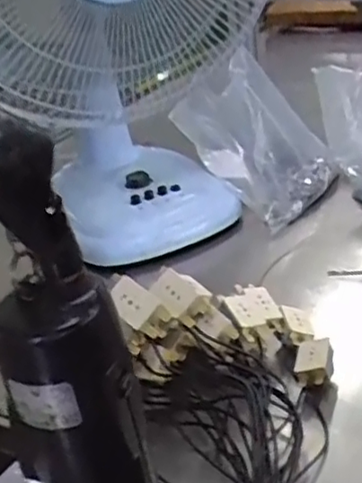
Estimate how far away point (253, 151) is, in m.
0.772
